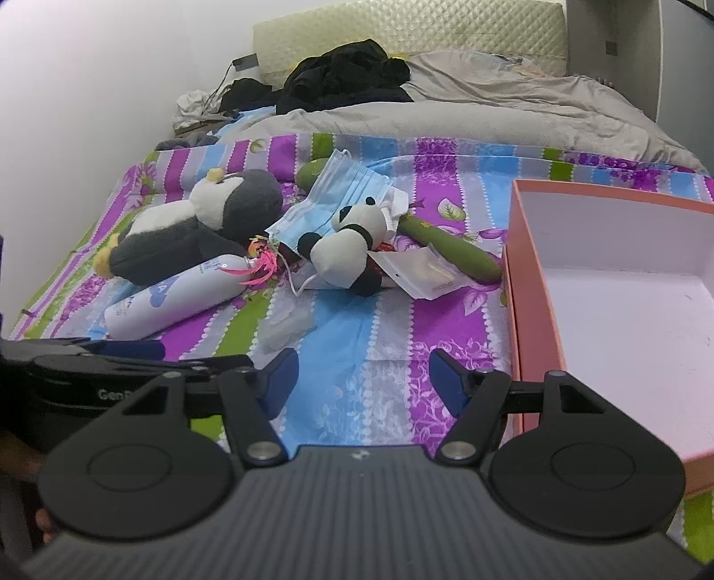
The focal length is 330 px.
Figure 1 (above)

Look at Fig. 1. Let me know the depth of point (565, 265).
The z-distance from the camera to point (565, 265) is 36.2 centimetres.
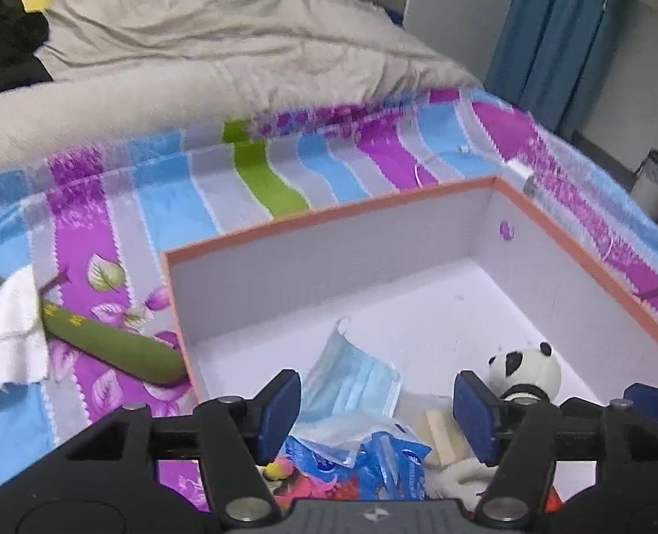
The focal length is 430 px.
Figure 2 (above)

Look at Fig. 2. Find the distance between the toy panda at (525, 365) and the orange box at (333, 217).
A straight line from the toy panda at (525, 365) to the orange box at (333, 217) would be 20.5 centimetres long.
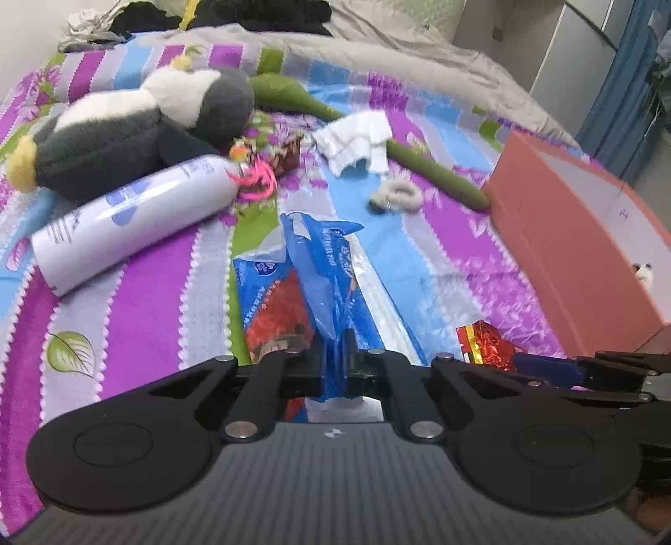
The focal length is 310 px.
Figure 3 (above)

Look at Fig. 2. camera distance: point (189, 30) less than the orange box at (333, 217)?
no
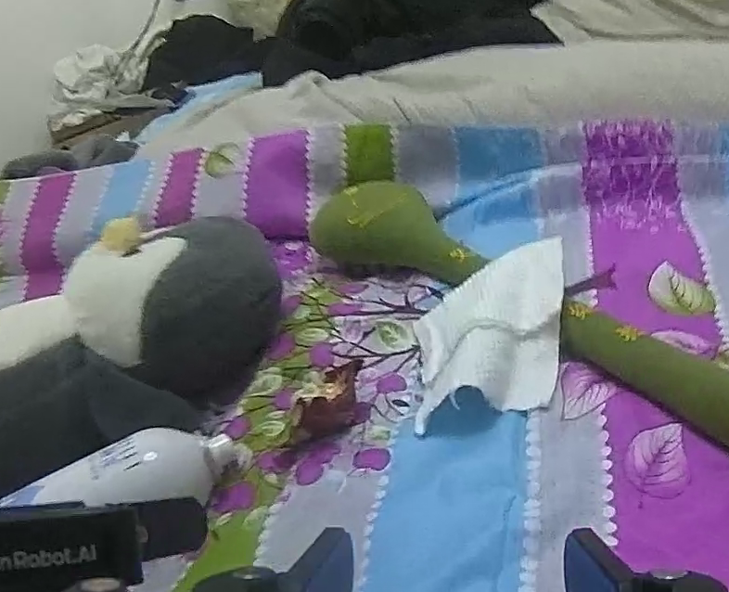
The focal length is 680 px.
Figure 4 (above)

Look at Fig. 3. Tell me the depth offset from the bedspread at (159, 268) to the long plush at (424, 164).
From the camera, the long plush at (424, 164) is more distant than the bedspread at (159, 268) by 16.3 centimetres.
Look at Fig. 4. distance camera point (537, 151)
Judging by eye, point (537, 151) is 57.6 centimetres from the camera.
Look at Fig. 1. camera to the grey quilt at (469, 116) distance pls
The distance between the camera and the grey quilt at (469, 116) comes out to 60.6 centimetres.
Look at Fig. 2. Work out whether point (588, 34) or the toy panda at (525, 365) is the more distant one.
Comparing point (588, 34) with the toy panda at (525, 365), the object at greater depth is point (588, 34).
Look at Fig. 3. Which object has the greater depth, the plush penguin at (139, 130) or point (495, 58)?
Given the plush penguin at (139, 130) and point (495, 58), the farther one from the lens is point (495, 58).
